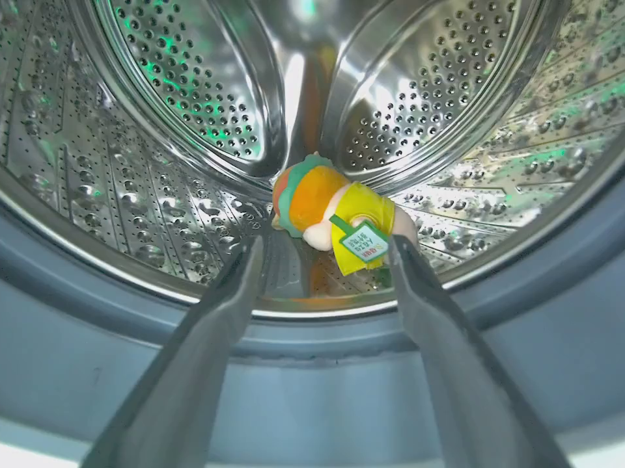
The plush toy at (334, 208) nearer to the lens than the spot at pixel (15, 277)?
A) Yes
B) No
B) No
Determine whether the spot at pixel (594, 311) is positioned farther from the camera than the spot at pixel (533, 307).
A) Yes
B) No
B) No
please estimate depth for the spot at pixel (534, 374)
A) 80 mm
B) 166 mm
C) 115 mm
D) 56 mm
C) 115 mm
